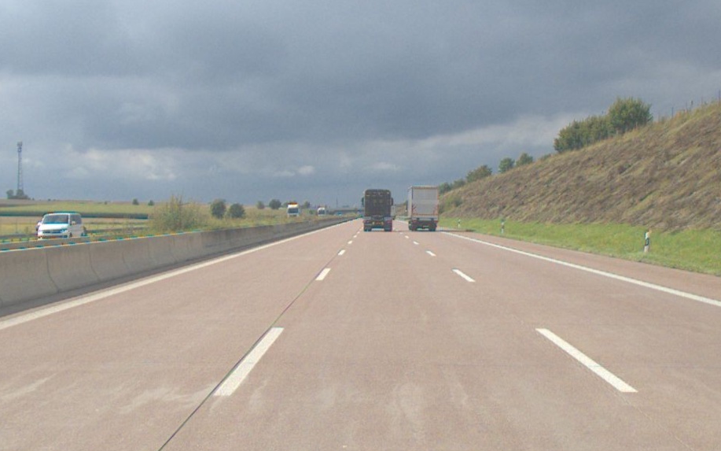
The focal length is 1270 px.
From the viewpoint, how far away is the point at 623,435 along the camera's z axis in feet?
29.1

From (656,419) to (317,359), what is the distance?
4.59m

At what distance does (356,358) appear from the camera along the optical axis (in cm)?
1340

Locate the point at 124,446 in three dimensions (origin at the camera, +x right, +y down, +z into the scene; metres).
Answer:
(-1.55, 1.38, 8.42)

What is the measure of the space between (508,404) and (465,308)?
1008 cm

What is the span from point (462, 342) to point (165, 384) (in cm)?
473

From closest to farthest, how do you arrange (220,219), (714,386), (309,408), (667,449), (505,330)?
(667,449) < (309,408) < (714,386) < (505,330) < (220,219)

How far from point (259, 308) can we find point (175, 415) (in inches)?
404

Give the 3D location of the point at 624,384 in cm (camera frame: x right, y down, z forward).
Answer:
(239, 137, 1147)

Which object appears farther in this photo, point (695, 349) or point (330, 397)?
point (695, 349)

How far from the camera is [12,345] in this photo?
1452 centimetres

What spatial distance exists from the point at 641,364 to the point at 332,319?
5.98 m

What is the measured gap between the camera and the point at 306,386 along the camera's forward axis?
11.2 metres

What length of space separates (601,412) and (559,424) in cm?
71

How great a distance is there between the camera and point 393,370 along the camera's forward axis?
40.6ft

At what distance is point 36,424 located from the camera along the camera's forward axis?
9279 mm

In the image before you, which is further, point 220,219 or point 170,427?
point 220,219

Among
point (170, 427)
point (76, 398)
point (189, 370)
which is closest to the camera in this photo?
point (170, 427)

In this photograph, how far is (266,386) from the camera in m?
11.3

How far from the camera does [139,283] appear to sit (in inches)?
1047

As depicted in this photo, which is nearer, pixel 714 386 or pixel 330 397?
pixel 330 397

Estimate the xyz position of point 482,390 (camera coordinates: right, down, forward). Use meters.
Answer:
(1.07, 1.37, 11.09)

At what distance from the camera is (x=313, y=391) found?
35.5 feet
